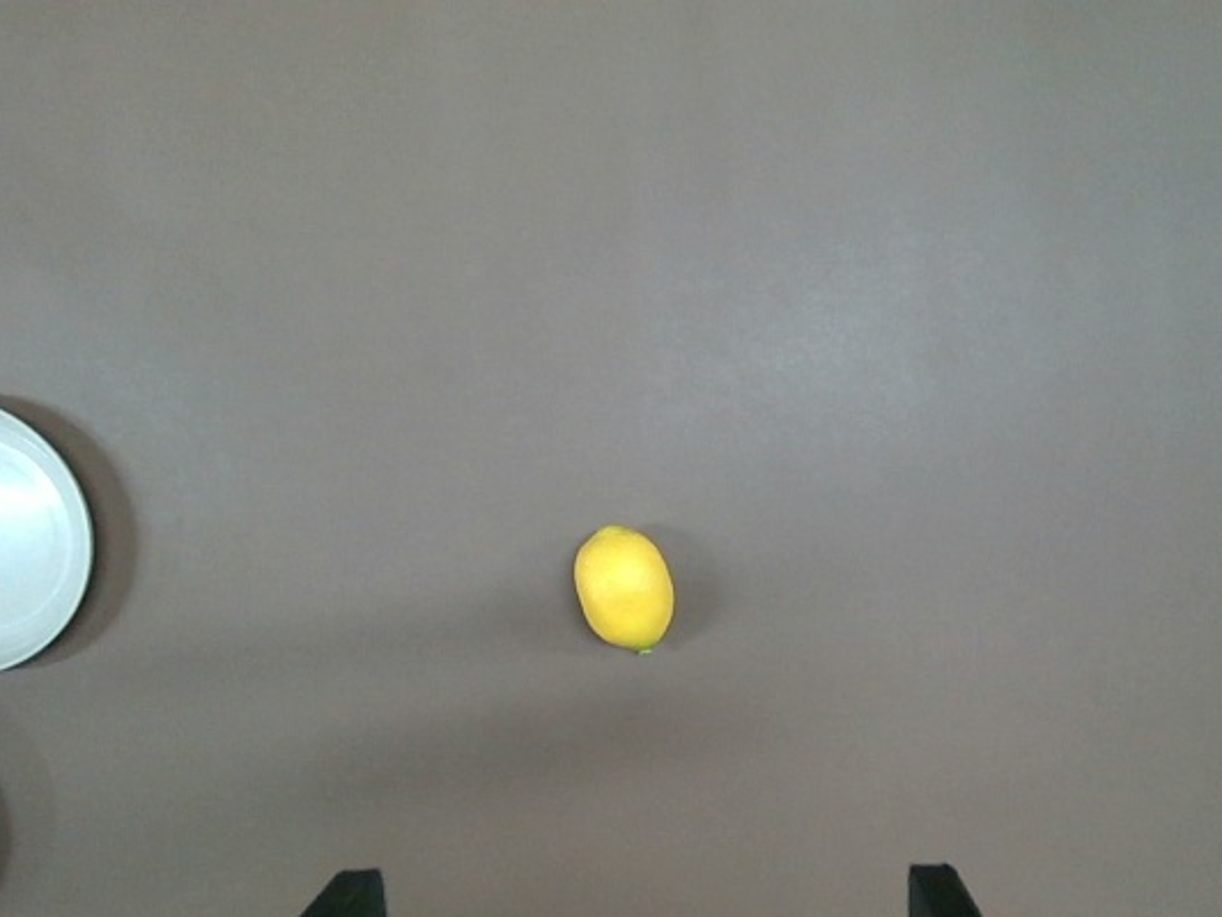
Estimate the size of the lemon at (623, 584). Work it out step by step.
Physical span ≈ 7.8 cm
Opposite edges: (623, 527), (623, 646)
Apparent span = 646 − 527 = 119 px
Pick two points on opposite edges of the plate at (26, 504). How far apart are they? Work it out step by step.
Physical span ≈ 16.1 cm
Opposite edges: (29, 428), (29, 658)
Apparent span = 658 − 428 = 230 px
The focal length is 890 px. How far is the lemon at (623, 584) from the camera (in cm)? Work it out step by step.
Distance = focal length × physical span / apparent span = 890 × 7.8 / 119 = 58.3 cm
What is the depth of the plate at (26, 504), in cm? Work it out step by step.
Distance = focal length × physical span / apparent span = 890 × 16.1 / 230 = 62.3 cm
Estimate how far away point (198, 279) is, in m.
0.621
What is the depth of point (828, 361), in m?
0.625
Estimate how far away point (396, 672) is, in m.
0.651
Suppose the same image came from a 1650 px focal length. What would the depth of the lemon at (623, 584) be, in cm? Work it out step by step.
Distance = focal length × physical span / apparent span = 1650 × 7.8 / 119 = 108.2 cm
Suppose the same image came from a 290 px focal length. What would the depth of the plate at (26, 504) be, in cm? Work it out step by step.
Distance = focal length × physical span / apparent span = 290 × 16.1 / 230 = 20.3 cm
